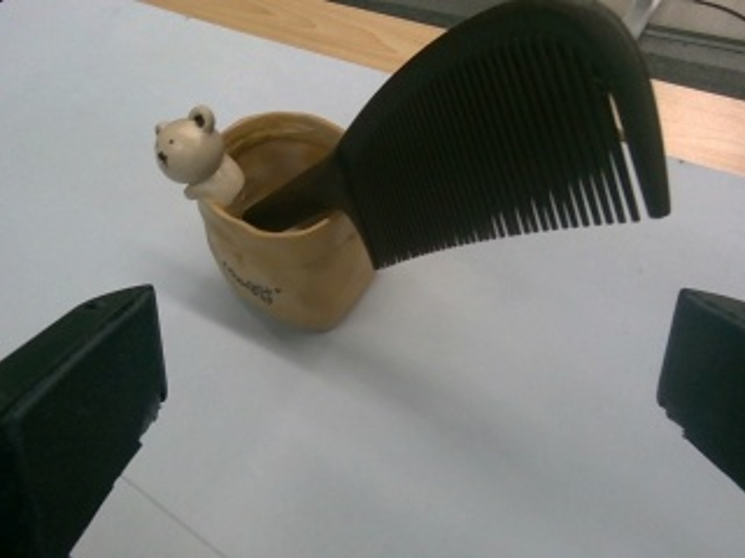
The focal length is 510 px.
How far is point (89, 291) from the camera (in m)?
0.281
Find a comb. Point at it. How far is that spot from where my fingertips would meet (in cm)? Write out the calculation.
Where the fingertips would meet: pixel (402, 307), depth: about 11.2 cm
Comb: pixel (480, 154), depth: about 12.6 cm
Ahead = object depth - fingertip depth = 12.6 - 11.2 = 1.4 cm
Right of the fingertips: about 2.1 cm
Down from the fingertips: about -3.7 cm
Straight-line distance = sqrt(ahead^2 + right^2 + down^2) = sqrt(1.4^2 + 2.1^2 + (-3.7)^2) = 4.5 cm
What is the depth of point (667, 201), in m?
0.093
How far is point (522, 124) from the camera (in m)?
0.113
